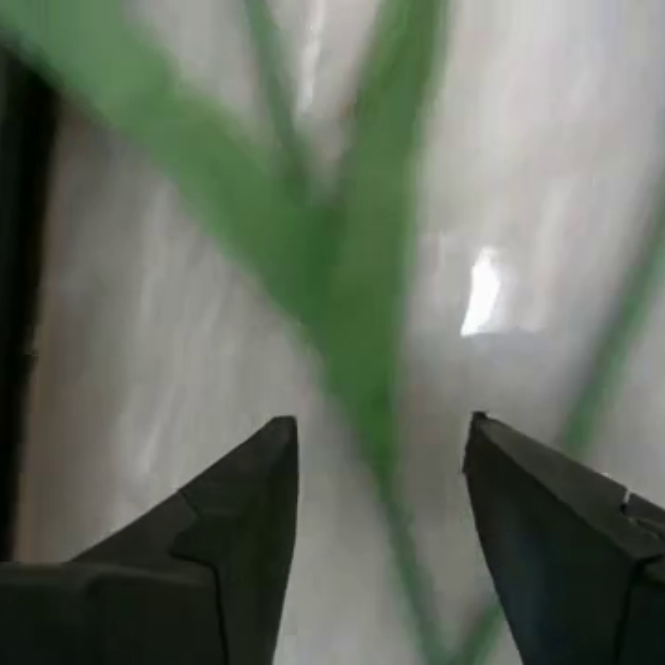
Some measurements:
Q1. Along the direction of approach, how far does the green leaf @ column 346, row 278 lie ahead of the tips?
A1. Only counting the approach direction, the green leaf @ column 346, row 278 is forward of the fingertip plane by 1.1 centimeters.

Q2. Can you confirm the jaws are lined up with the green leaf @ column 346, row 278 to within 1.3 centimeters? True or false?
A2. False.

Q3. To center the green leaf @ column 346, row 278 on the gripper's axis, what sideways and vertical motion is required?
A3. The alignment correction needed for the green leaf @ column 346, row 278 in the gripper's frame is 0.8 centimeters left and 2.8 centimeters up.

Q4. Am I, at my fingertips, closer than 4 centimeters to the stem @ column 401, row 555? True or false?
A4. True.

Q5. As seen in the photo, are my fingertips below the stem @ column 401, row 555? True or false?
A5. False.

